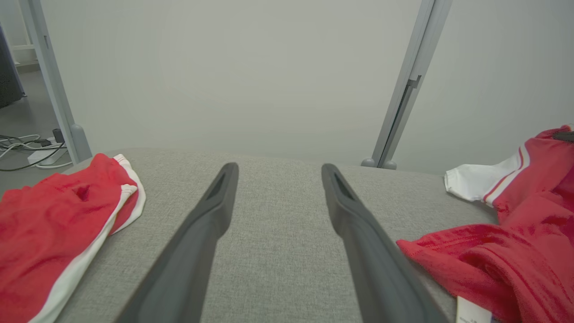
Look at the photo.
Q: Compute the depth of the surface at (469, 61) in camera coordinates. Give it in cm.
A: 54.4 centimeters
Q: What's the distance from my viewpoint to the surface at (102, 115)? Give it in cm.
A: 66.4 centimeters
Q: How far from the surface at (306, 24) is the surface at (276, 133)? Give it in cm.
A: 29.6 centimeters
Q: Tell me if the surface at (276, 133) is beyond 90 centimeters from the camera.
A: no
